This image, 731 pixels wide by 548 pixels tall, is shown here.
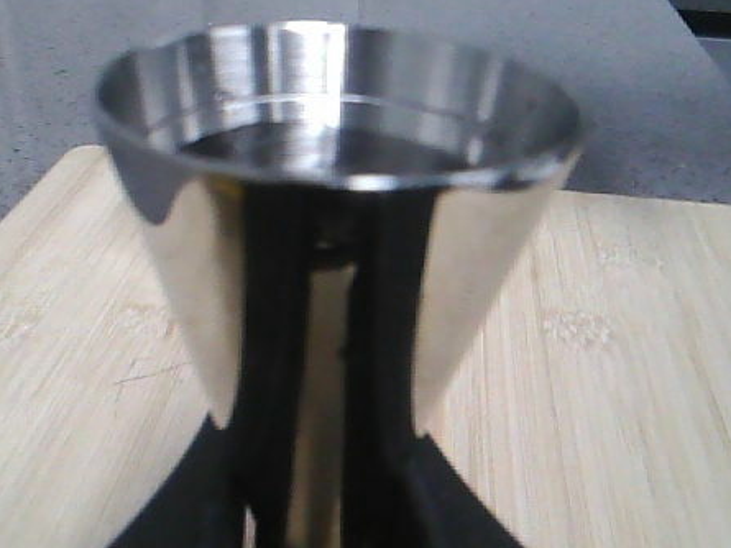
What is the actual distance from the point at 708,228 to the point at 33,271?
0.227 metres

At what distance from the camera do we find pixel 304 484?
0.089 meters

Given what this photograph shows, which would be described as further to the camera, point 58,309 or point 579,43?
point 579,43

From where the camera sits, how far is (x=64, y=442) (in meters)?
0.191

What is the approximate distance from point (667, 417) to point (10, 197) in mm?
250

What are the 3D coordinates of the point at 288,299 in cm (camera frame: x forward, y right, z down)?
(6.7, -0.6, 0.2)

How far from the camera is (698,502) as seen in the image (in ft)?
0.625

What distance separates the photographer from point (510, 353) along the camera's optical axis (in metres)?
0.228

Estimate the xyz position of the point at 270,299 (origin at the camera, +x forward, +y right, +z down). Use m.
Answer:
(0.067, -0.008, 0.002)

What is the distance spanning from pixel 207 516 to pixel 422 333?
0.031m

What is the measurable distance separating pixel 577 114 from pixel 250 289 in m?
0.039

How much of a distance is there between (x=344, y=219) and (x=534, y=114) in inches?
1.56

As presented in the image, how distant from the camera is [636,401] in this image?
0.216 meters

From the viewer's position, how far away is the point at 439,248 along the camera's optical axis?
66mm

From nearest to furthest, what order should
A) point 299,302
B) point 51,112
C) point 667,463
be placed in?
1. point 299,302
2. point 667,463
3. point 51,112

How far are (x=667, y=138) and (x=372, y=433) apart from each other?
0.356 metres

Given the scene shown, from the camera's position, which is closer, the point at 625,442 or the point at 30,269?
the point at 625,442

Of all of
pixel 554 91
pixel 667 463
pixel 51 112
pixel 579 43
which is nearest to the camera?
pixel 554 91

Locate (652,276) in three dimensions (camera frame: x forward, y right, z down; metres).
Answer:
(0.265, 0.091, 0.001)

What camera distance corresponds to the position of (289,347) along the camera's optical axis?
0.072 meters

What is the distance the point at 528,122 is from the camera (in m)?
0.092

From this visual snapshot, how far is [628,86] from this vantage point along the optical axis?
1.492ft
